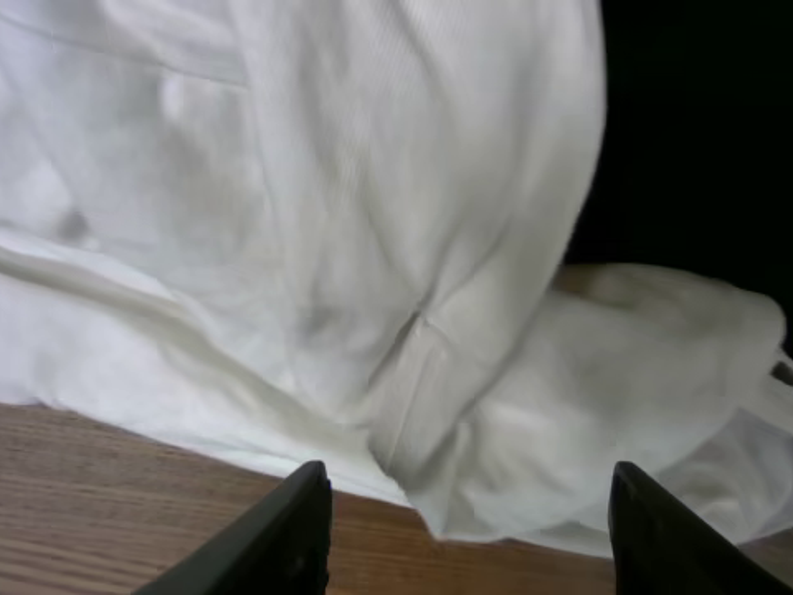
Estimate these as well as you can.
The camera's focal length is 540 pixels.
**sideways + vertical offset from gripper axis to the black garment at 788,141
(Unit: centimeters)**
Right 10.9 centimeters / up 4.0 centimeters.

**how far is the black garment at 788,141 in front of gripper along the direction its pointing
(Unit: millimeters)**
120 millimeters.

